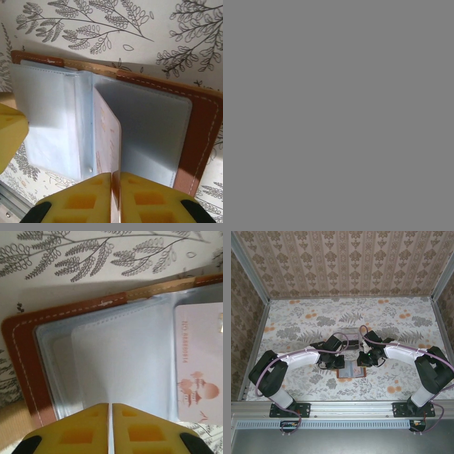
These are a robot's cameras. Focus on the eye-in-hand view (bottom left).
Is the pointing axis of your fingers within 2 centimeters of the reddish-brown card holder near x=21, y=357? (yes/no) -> No
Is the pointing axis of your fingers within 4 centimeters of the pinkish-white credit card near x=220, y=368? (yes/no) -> No
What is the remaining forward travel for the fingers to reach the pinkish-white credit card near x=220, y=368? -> 28 millimeters
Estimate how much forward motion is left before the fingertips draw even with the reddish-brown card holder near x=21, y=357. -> 7 millimeters
